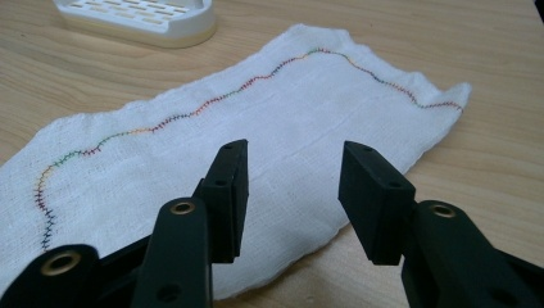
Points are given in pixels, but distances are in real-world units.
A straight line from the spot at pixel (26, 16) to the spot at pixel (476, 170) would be 0.43m long.
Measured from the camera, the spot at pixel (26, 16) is 0.29m away.
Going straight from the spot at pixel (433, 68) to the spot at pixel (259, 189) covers 0.18m.
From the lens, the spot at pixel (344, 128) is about 0.18m away.
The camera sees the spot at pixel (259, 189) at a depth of 0.15m.
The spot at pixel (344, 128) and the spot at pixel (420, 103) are 0.06m apart.
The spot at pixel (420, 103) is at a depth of 0.20m.
